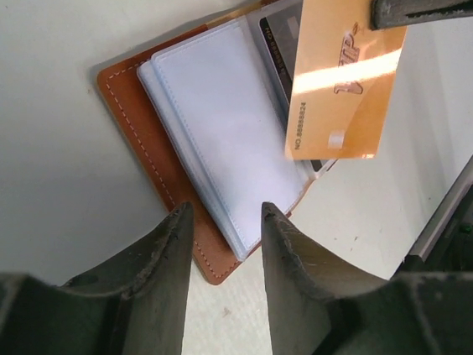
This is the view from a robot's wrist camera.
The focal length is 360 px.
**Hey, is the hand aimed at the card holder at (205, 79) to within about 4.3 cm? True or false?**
True

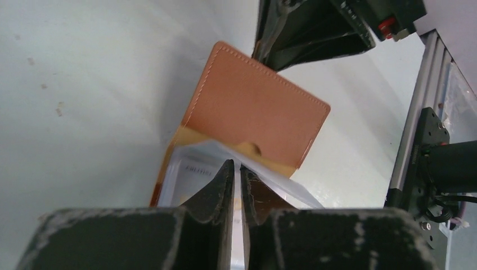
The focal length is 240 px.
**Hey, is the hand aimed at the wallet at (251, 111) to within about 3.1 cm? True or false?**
True

